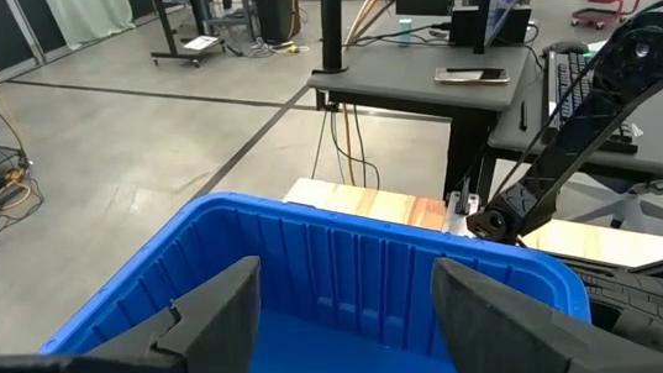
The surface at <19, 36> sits 416.1 centimetres from the camera.
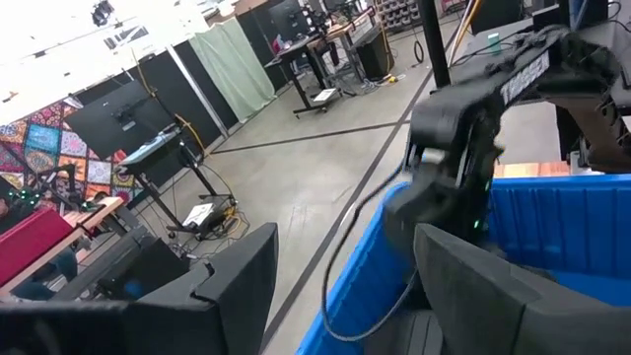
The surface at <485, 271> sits 7.0 centimetres from the camera.
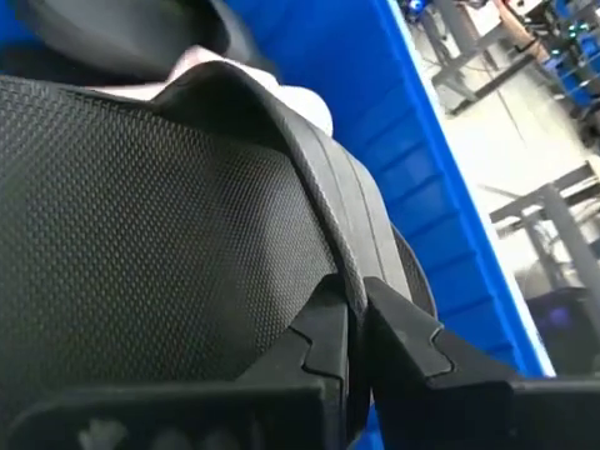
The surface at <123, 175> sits 12.3 centimetres from the camera.
